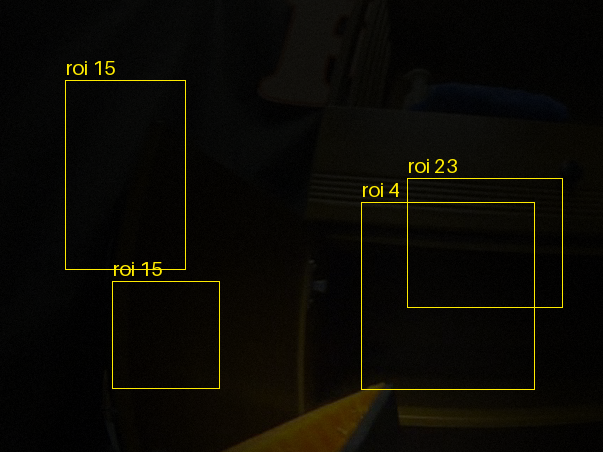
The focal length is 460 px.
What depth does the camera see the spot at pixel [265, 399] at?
Roughly 34.9 cm from the viewpoint.
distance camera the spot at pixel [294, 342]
Looks like 43.0 cm.
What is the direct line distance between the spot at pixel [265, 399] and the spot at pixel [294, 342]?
Somewhere around 9.1 cm.
